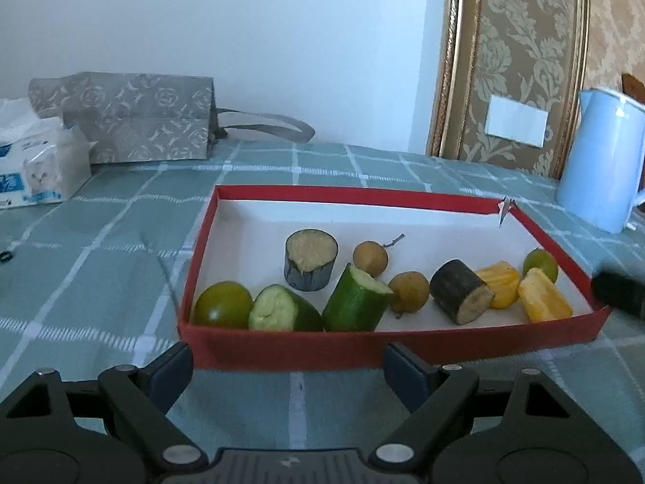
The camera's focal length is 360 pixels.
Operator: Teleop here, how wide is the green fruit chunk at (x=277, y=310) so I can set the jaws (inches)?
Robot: About 1.3 inches
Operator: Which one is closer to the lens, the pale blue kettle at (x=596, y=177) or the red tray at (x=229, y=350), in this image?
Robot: The red tray
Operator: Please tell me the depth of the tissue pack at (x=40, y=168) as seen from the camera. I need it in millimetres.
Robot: About 328 millimetres
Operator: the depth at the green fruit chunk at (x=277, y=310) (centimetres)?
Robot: About 18.4 centimetres
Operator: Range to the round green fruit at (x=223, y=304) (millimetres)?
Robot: About 193 millimetres
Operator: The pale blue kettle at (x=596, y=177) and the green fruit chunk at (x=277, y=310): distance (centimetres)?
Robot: About 58.5 centimetres
